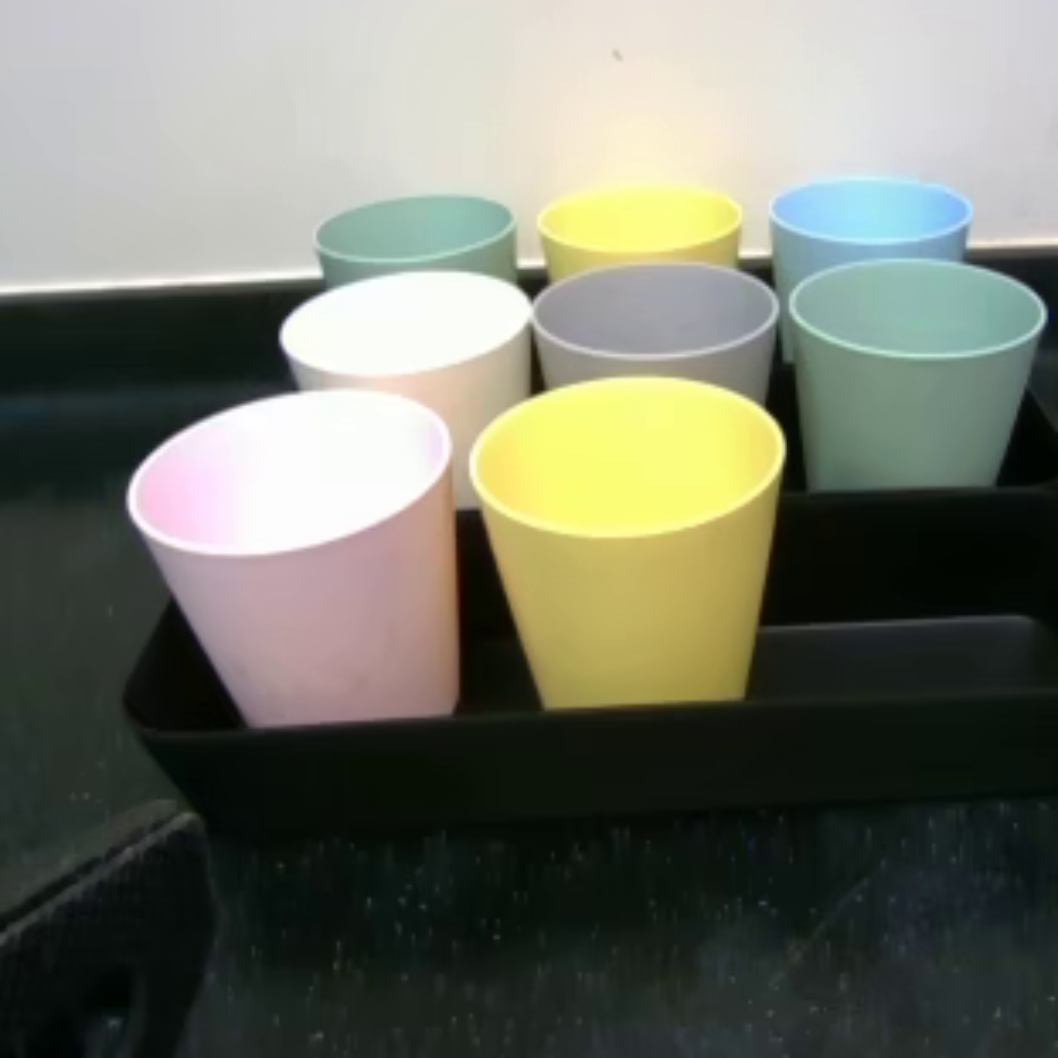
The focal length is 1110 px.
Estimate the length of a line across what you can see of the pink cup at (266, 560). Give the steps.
Real span ~ 6.8 cm
Edges: (162, 568), (454, 547)
Span in the image = sqrt((454 - 162)**2 + (568 - 547)**2) = 293 px
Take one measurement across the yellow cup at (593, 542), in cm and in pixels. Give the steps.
Real span ~ 6.6 cm
Edges: (491, 542), (767, 542)
Span in the image = 767 - 491 = 276 px
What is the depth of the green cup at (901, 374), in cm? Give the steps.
Real span ~ 6.8 cm
Edges: (801, 374), (1025, 374)
Span in the image = 1025 - 801 = 224 px
Distance from the camera = focal length * real span / span in the image = 1110 * 6.8 / 224 = 33.7 cm
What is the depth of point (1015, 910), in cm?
26.3
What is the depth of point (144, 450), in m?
0.471
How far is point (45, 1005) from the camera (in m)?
0.074
